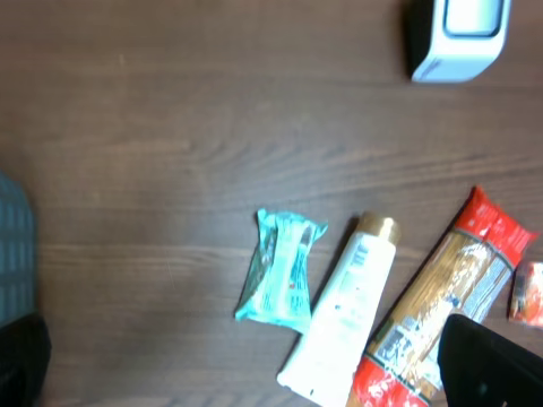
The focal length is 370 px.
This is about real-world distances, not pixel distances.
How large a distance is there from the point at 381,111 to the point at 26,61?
429 mm

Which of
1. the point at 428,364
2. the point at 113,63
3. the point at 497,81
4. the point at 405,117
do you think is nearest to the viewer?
the point at 428,364

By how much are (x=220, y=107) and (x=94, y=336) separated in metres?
0.292

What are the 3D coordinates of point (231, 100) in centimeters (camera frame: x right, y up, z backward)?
(-4.9, 12.4, -43.9)

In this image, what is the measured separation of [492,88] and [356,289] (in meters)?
0.336

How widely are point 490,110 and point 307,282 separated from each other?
13.29 inches

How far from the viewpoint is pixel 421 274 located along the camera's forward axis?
44.8 centimetres

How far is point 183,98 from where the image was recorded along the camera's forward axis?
1.403 ft

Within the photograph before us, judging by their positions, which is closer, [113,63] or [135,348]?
[135,348]

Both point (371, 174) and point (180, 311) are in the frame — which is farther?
point (371, 174)

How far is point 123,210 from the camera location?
0.398 metres

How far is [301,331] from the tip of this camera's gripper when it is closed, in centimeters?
32.2

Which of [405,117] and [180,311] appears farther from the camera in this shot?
[405,117]

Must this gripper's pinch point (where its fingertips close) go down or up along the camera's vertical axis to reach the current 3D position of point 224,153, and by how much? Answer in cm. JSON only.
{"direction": "up", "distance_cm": 9.3}

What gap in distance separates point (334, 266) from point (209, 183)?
0.174 meters

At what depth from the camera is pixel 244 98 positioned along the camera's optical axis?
0.442 metres

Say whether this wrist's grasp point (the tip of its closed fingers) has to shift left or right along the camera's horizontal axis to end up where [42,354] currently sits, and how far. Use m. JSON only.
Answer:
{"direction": "left", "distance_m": 0.049}

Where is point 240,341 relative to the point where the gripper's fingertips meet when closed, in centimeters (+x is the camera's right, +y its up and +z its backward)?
(-2.6, -12.0, -31.1)

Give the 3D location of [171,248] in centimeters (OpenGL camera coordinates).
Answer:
(-11.3, -5.0, -40.3)

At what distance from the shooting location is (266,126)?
1.454 feet

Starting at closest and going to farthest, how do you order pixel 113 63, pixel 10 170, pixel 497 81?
pixel 10 170 → pixel 113 63 → pixel 497 81

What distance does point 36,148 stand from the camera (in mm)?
387

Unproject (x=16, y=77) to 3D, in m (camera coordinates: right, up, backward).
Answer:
(-0.291, 0.144, -0.392)

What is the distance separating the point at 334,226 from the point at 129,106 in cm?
27.8

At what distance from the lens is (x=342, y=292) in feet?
1.319

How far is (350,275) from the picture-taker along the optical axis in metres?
0.402

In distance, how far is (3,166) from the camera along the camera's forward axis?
378 mm
